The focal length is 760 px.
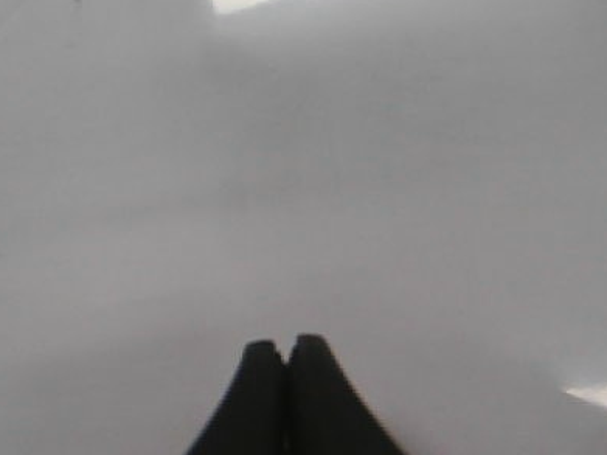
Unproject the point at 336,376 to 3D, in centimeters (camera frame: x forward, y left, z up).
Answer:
(10.1, -0.4, -1.9)

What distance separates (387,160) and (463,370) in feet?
0.16

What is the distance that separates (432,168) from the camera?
174 millimetres

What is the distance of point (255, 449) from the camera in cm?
8.3

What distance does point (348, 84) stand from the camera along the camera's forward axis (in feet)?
0.58

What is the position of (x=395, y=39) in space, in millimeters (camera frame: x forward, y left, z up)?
(176, -21, 44)

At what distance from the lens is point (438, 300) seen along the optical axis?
0.17 metres

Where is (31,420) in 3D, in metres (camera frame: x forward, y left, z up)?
(0.189, 0.067, -0.047)

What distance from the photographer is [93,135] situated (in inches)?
7.42

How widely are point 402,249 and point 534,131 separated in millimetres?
39

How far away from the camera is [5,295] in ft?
0.63

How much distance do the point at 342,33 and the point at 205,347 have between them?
3.19 inches

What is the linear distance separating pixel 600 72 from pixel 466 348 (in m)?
0.07

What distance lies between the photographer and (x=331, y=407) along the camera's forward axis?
9.2cm

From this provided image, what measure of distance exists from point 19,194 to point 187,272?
0.160 ft

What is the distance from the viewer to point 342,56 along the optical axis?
178 mm

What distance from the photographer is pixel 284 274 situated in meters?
0.18

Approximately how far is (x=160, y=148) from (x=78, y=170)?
0.02 m
